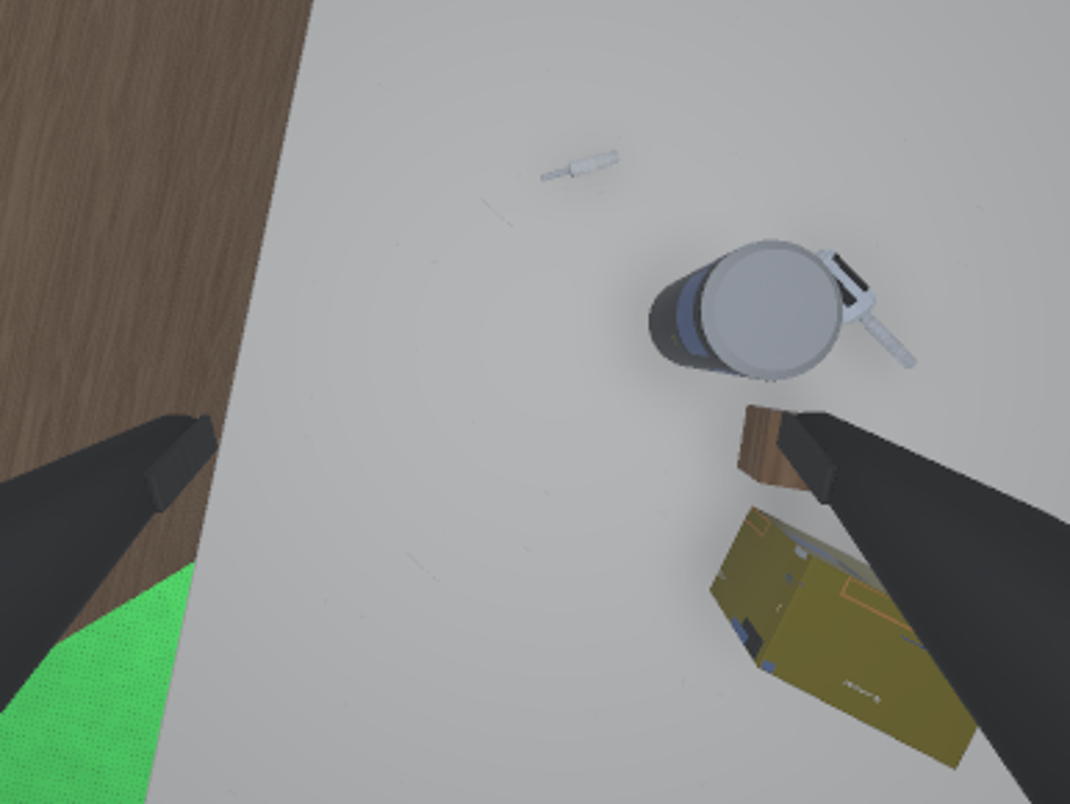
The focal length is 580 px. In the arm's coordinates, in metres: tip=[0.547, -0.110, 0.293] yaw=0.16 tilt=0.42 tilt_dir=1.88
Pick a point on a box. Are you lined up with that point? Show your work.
Box: at (838, 636)
Where the gripper would land: (542, 366)
Offset right in the image ≈ 0.136 m
Offset up in the image ≈ -0.117 m
Image right, in the arm's axes = (cos(yaw), sin(yaw)) = (cos(0.16), sin(0.16)) = (0.987, 0.159)
Image up, in the arm's axes = (-sin(yaw), cos(yaw)) = (-0.159, 0.987)
Move = offset right × image right + offset up × image up = 0.136 × (0.987, 0.159) + (-0.117) × (-0.159, 0.987) = (0.153, -0.094) m
New position = tip + move = (0.547, -0.110) + (0.153, -0.094) = (0.700, -0.204) m
Distance to move = √(0.153² + (-0.094)²) = 0.180 m
Lined up (within 0.02 m)? 0.180 ≥ 0.02, so no
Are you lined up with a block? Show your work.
Block: at (763, 450)
Where the gripper would land: (542, 366)
Offset right in the image ≈ 0.120 m
Offset up in the image ≈ -0.043 m
Image right, in the arm's axes = (cos(yaw), sin(yaw)) = (cos(0.16), sin(0.16)) = (0.987, 0.159)
Image up, in the arm's axes = (-sin(yaw), cos(yaw)) = (-0.159, 0.987)
Move = offset right × image right + offset up × image up = 0.120 × (0.987, 0.159) + (-0.043) × (-0.159, 0.987) = (0.125, -0.023) m
New position = tip + move = (0.547, -0.110) + (0.125, -0.023) = (0.672, -0.133) m
Distance to move = √(0.125² + (-0.023)²) = 0.127 m
Lined up (within 0.02 m)? 0.127 ≥ 0.02, so no
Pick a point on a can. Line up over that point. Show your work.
Can: at (749, 314)
Where the gripper would land: (542, 366)
Offset right in the image ≈ 0.081 m
Offset up in the image ≈ 0.025 m
Image right, in the arm's axes = (cos(yaw), sin(yaw)) = (cos(0.16), sin(0.16)) = (0.987, 0.159)
Image up, in the arm's axes = (-sin(yaw), cos(yaw)) = (-0.159, 0.987)
Move = offset right × image right + offset up × image up = 0.081 × (0.987, 0.159) + 0.025 × (-0.159, 0.987) = (0.076, 0.038) m
New position = tip + move = (0.547, -0.110) + (0.076, 0.038) = (0.623, -0.072) m
Distance to move = √(0.076² + 0.038²) = 0.085 m
Lined up before the move (within 0.02 m)? 0.085 ≥ 0.02, so no
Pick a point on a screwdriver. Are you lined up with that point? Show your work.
Screwdriver: at (860, 306)
Where the gripper would land: (542, 366)
Offset right in the image ≈ 0.178 m
Offset up in the image ≈ 0.035 m
Image right, in the arm's axes = (cos(yaw), sin(yaw)) = (cos(0.16), sin(0.16)) = (0.987, 0.159)
Image up, in the arm's axes = (-sin(yaw), cos(yaw)) = (-0.159, 0.987)
Move = offset right × image right + offset up × image up = 0.178 × (0.987, 0.159) + 0.035 × (-0.159, 0.987) = (0.170, 0.063) m
New position = tip + move = (0.547, -0.110) + (0.170, 0.063) = (0.717, -0.047) m
Distance to move = √(0.170² + 0.063²) = 0.181 m
Lined up (within 0.02 m)? 0.181 ≥ 0.02, so no
